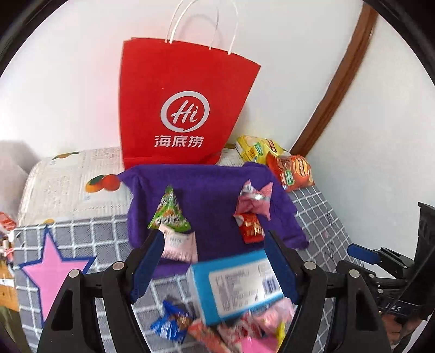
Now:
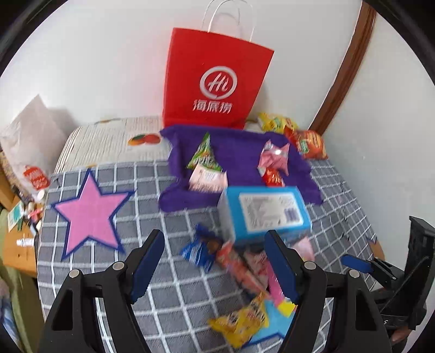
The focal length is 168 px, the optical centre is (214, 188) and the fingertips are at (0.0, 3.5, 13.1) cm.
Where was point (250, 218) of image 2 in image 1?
[222, 299]
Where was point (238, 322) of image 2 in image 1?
out of view
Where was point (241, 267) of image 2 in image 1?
[215, 338]
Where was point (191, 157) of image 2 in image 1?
[153, 215]
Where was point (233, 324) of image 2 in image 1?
out of view
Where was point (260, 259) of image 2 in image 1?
[234, 331]
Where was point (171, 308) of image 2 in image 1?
out of view
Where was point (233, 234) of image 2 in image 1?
[203, 317]
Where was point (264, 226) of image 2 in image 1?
[238, 307]
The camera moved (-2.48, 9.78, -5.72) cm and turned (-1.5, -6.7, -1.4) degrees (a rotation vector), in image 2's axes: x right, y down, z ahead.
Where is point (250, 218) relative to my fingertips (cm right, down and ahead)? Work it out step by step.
Same point in image 1: (222, 299)
Lens distortion: too large to triangulate
Estimated depth ≈ 24.1 cm
Right of the camera = (x − centre x) × depth ÷ focal length = (250 − 214) × 24.1 ÷ 168 = 5.2 cm
Down from the camera = (y − centre y) × depth ÷ focal length = (218 − 188) × 24.1 ÷ 168 = 4.3 cm
From the fingertips = (right, down, depth) − fingertips = (5.2, 4.3, 24.1) − (0.0, 3.5, 13.1) = (5.2, 0.8, 11.0) cm
Would closing now pinch that exact spot? no
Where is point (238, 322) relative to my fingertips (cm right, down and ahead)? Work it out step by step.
Same point in image 1: out of view, so can't triangulate
Estimated depth ≈ 15.7 cm
Right of the camera ≈ 2.9 cm
Down from the camera ≈ 16.7 cm
From the fingertips = (right, down, depth) − fingertips = (2.9, 16.7, 15.7) − (0.0, 3.5, 13.1) = (2.9, 13.2, 2.6) cm
Would closing now pinch that exact spot? no
